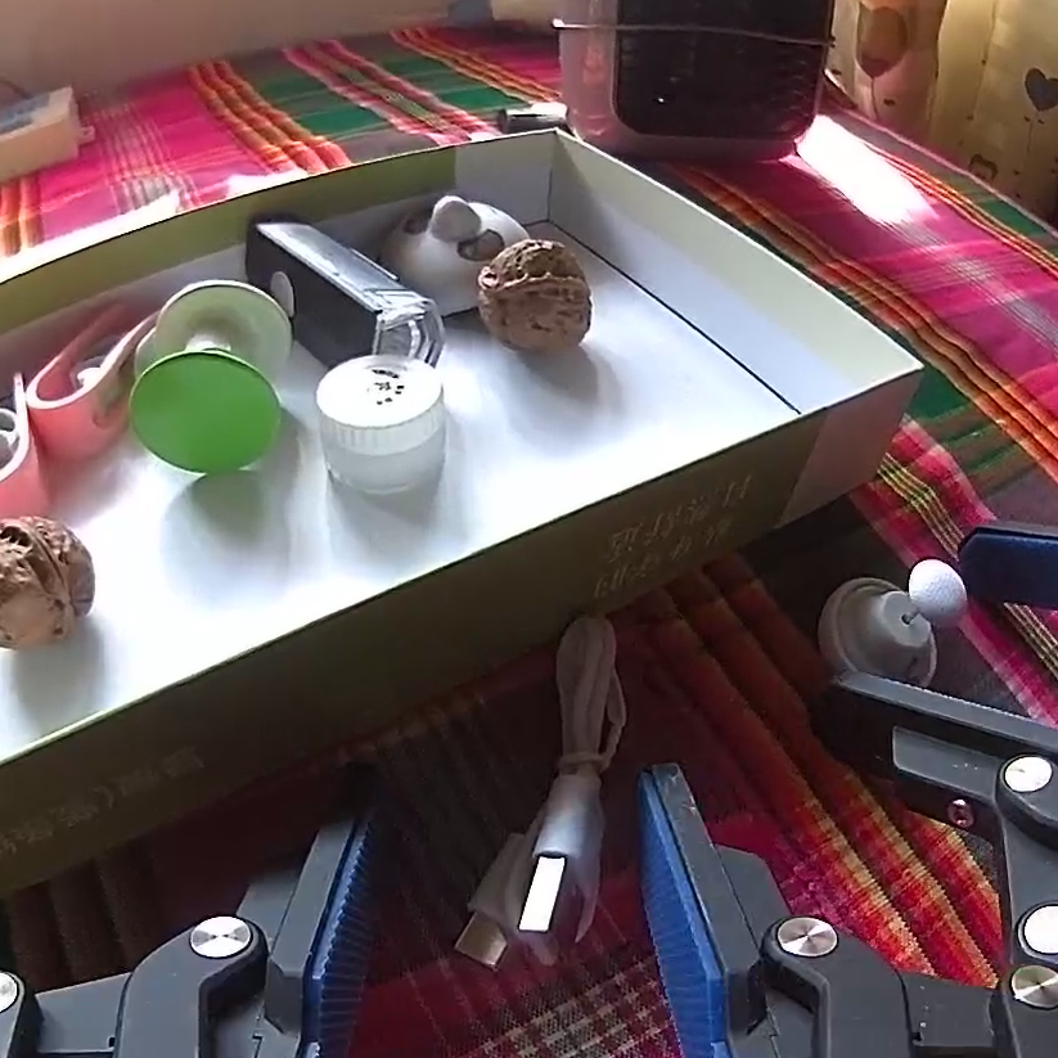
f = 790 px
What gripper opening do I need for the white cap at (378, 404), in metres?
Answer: around 0.025 metres
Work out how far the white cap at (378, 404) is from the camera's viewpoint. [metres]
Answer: around 0.159 metres
